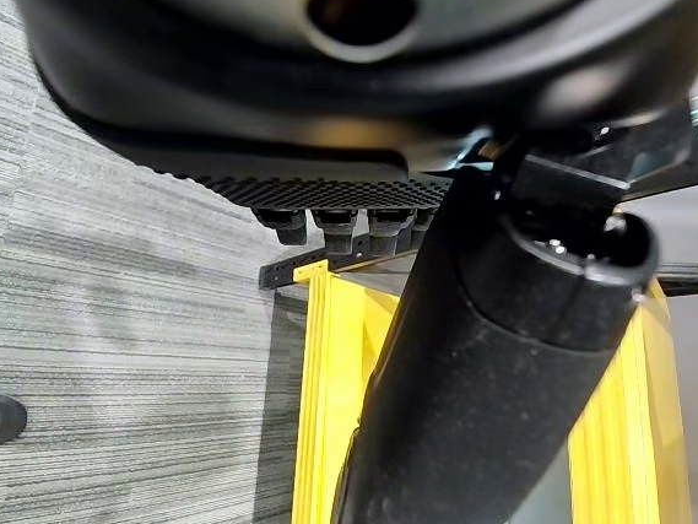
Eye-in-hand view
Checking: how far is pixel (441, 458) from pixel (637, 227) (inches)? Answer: 2.2 inches
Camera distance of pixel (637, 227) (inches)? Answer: 2.4 inches
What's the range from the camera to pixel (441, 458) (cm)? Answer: 7.2 centimeters
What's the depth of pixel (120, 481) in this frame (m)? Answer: 0.548 meters
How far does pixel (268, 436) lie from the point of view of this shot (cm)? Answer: 70.4 centimeters
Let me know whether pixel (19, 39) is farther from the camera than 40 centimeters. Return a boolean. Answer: true
